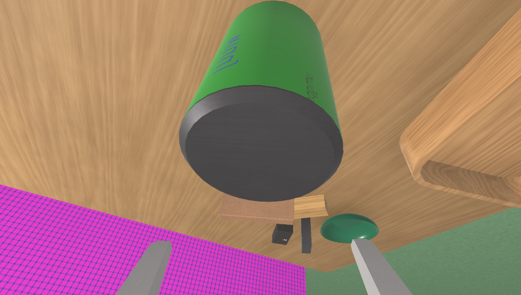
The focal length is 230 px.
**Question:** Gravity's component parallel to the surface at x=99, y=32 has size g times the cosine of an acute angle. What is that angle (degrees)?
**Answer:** 90 deg.

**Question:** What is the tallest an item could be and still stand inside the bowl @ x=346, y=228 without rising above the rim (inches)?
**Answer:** 0.7 inches.

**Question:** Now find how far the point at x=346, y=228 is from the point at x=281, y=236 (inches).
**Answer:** 4.1 inches.

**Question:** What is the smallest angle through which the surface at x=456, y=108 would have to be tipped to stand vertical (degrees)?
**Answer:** 0 deg.

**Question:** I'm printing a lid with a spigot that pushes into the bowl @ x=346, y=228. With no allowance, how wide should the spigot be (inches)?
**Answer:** 3.1 inches.

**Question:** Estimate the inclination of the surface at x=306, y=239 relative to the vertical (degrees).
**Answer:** 0 deg.

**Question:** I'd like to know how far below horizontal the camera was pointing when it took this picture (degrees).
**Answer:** 43 deg.

